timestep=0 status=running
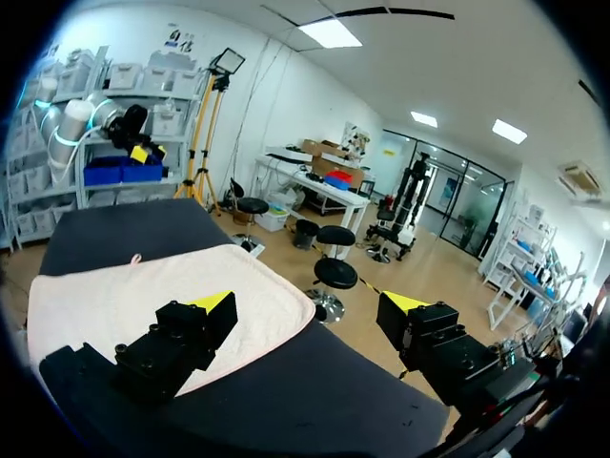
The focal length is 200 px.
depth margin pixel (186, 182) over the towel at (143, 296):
1.302 m
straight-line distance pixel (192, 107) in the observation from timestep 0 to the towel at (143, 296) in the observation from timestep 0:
1.860 m
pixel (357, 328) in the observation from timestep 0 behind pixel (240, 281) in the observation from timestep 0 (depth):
0.867 m
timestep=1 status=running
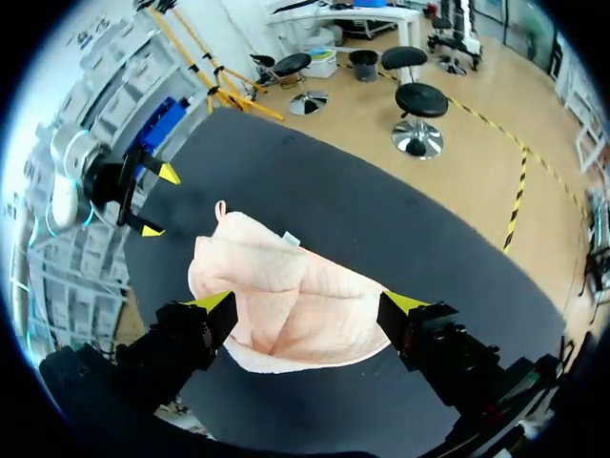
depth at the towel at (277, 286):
0.278 m
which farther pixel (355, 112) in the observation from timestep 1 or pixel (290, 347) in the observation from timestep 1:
Pixel (355, 112) in the observation from timestep 1
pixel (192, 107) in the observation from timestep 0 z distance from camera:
1.422 m
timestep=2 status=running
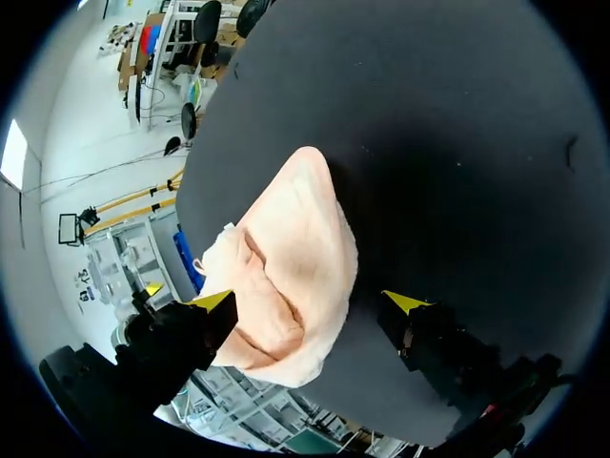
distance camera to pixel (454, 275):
0.092 m
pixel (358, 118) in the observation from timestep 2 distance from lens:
0.103 m
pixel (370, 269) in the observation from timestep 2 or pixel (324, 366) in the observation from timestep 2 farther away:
Pixel (324, 366) in the observation from timestep 2
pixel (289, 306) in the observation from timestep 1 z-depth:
0.277 m
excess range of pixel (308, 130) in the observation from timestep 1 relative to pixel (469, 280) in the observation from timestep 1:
1.234 m
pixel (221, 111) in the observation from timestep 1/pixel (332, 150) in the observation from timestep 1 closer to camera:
Pixel (332, 150) in the observation from timestep 1
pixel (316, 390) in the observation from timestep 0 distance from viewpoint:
0.264 m
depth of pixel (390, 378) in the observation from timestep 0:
0.301 m
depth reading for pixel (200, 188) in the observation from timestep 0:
1.893 m
